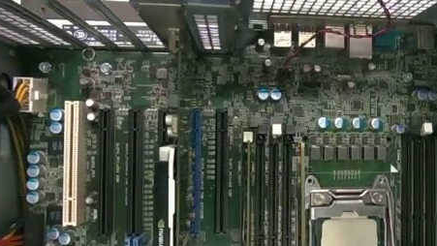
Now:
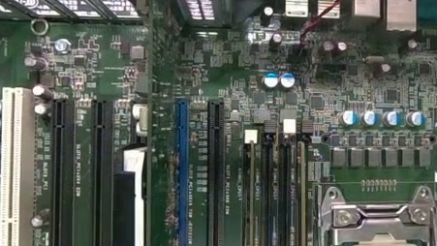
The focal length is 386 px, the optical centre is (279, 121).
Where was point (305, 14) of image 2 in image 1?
[289, 44]
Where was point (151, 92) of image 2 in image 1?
[179, 106]
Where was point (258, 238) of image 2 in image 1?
[253, 214]
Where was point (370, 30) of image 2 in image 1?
[340, 55]
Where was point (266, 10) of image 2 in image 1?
[260, 41]
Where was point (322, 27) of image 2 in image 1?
[302, 53]
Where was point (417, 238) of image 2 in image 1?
[375, 215]
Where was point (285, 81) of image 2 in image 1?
[274, 95]
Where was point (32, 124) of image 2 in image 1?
[84, 128]
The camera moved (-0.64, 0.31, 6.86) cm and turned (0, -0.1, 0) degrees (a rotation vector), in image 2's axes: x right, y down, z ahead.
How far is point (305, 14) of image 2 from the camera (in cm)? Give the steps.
Match in image 1: (289, 44)
Lens distortion: small
Without the rotation = (289, 44) rotated by (0, 0.1, 0) degrees = (290, 44)
Disparity in y = 44 - 14 = 30 px
Pixels from centre = 44 - 121 = -77 px
Depth = (focal length * move down - pixels from centre * move ahead) / disparity = (386 * 0.31 - (-77) * 6.86) / 30 = (119.66 - (-528.22)) / 30 = 647.88 / 30 = 21.6 cm
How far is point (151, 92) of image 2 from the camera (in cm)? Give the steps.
Match in image 1: (179, 106)
Lens distortion: small
Without the rotation = (179, 106) rotated by (0, 0.1, 0) degrees = (180, 106)
Disparity in x = 180 - 151 = 29 px
Pixels from centre = 180 - 279 = -99 px
Depth = (focal length * move right - pixels from centre * move ahead) / disparity = (386 * (-0.64) - (-99) * 6.86) / 29 = (-247.04 - (-679.14)) / 29 = 432.1 / 29 = 14.9 cm
